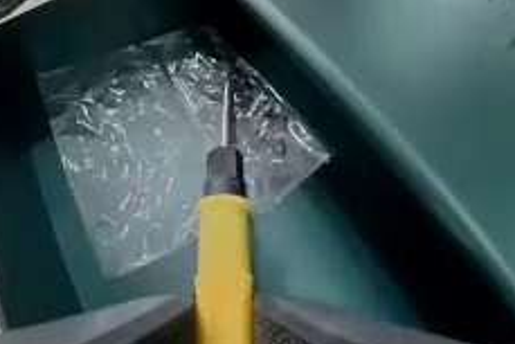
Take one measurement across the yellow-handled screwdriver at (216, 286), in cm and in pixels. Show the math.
Real size ≈ 1.7 cm
Endpoints: (196, 286), (253, 286)
Size in the image = 253 - 196 = 57 px
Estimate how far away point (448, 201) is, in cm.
8.1
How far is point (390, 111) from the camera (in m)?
0.095
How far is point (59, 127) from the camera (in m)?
0.163
